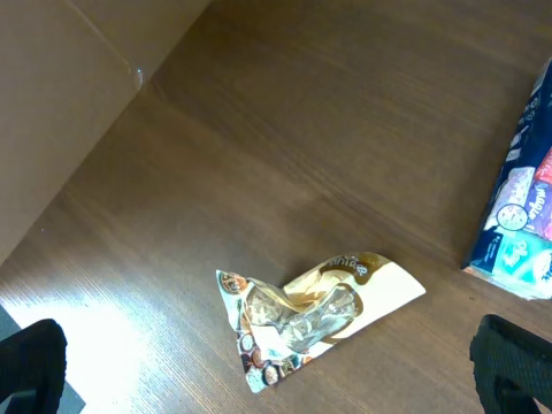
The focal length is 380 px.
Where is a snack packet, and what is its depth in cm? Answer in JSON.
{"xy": [291, 321], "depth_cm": 39.2}
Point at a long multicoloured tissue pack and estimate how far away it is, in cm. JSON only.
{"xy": [516, 258], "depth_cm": 35.1}
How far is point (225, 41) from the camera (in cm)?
58.1
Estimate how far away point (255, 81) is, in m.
0.546
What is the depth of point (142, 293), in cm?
49.0
